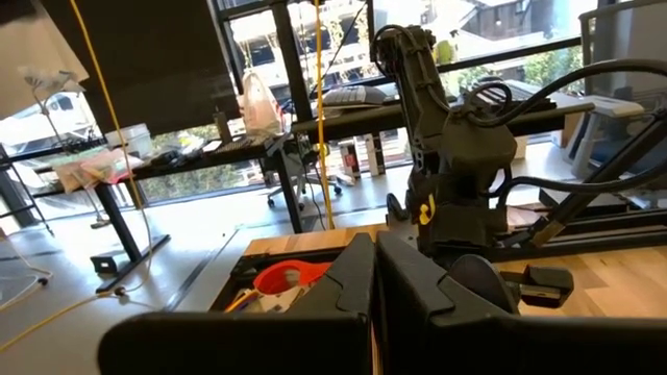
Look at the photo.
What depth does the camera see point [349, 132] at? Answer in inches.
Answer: 36.8 inches
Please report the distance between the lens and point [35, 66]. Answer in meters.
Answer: 3.212 meters
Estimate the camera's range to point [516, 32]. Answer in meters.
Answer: 2.823 meters
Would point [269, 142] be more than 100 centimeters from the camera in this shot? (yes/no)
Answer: yes
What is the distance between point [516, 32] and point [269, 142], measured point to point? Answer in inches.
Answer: 93.0 inches
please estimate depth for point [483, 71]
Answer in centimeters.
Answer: 294.6 centimeters
